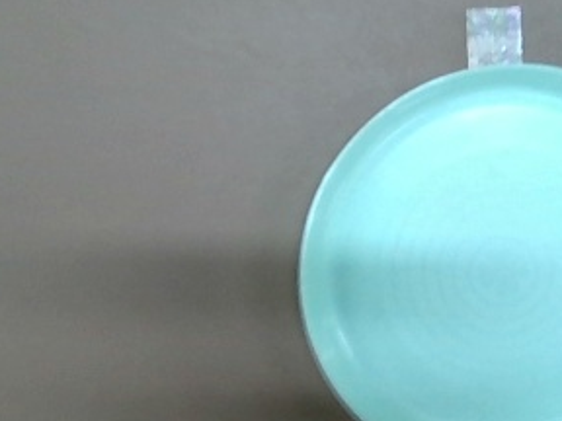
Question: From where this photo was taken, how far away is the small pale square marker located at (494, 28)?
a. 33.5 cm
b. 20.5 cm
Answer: a. 33.5 cm

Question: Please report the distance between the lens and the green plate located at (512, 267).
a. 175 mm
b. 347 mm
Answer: b. 347 mm

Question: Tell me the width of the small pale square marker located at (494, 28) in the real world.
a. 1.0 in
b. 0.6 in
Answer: a. 1.0 in

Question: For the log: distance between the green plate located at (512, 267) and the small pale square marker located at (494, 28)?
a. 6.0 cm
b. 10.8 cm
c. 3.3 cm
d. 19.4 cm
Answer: b. 10.8 cm

